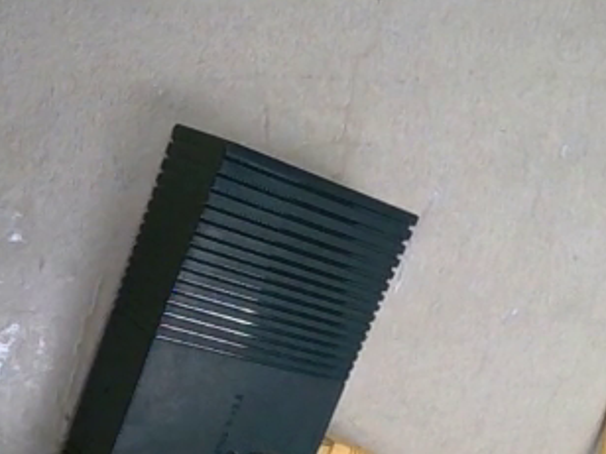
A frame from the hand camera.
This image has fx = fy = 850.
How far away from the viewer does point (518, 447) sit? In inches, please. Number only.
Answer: 13.2
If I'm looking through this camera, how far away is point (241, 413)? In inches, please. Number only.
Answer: 8.8
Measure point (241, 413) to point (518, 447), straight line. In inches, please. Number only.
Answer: 6.0
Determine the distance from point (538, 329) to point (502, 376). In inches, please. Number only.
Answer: 0.8
